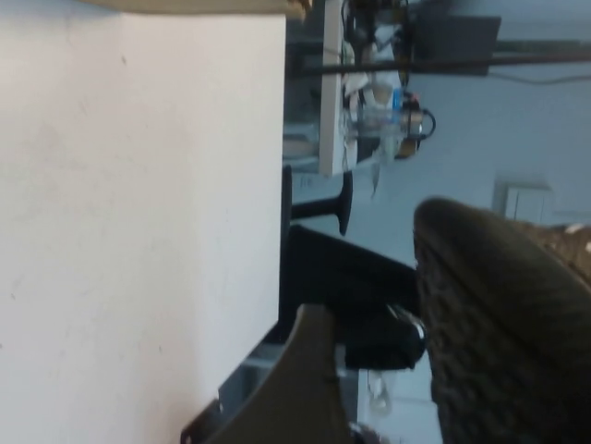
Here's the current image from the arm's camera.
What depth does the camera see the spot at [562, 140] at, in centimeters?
241.9 cm
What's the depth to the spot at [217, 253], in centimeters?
56.6 cm
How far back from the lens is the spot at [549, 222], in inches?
97.1 in
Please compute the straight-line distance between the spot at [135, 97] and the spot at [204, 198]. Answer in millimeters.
145 mm
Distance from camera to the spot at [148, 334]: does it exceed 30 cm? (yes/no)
yes
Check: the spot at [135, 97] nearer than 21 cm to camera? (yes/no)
no
